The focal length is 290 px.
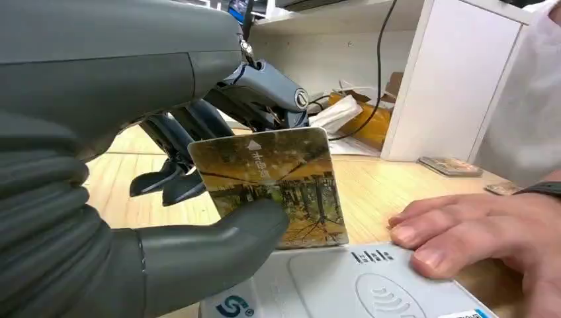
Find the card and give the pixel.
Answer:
(274, 186)

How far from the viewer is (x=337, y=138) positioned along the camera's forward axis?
51.7 centimetres

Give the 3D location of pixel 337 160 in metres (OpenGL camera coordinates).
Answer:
(0.080, 0.001, -0.400)

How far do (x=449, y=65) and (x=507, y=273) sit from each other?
0.312 metres

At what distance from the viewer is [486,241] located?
0.168 metres

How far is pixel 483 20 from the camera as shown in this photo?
406mm

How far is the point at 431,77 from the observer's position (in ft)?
1.349

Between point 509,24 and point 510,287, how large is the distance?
411 millimetres

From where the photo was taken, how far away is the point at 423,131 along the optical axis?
1.454ft

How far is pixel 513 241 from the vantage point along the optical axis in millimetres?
171

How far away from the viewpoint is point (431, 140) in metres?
0.456

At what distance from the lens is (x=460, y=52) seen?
1.352 ft

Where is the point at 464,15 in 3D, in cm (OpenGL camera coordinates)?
(25.3, 20.0, -39.1)
